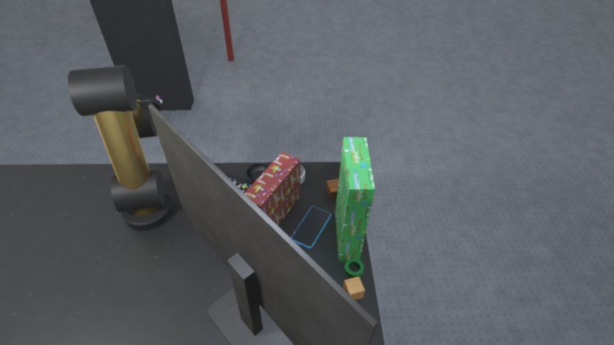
How much distance separates the camera from the bowl seen at column 255, row 170? Roughly is fine. -> approx. 1.31 m
Camera-to-box seen at column 277, row 187 range? Roughly is fine. -> approx. 1.05 m
What's the depth of the phone seen at column 311, row 227 in this frame? Roughly is fine. -> approx. 1.15 m
Of the two, point column 238, row 155 and point column 28, row 281, which is closest to the camera? -> point column 28, row 281
